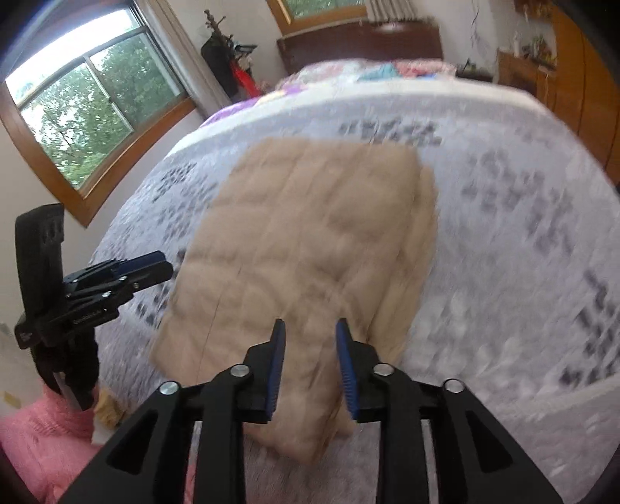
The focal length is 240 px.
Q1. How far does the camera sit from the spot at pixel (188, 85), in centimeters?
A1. 144 centimeters.

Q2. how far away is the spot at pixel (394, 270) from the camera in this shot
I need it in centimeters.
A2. 17 centimeters.

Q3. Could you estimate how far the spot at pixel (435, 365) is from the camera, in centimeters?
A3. 17 centimeters.

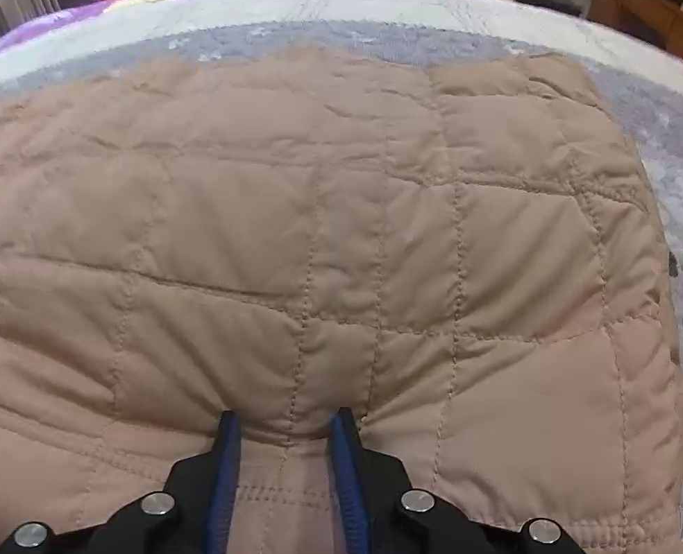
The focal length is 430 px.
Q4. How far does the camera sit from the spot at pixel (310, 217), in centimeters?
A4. 13 centimeters.

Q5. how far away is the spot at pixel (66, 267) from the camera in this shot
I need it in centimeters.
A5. 12 centimeters.

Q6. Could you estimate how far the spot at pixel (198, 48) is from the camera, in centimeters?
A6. 32 centimeters.

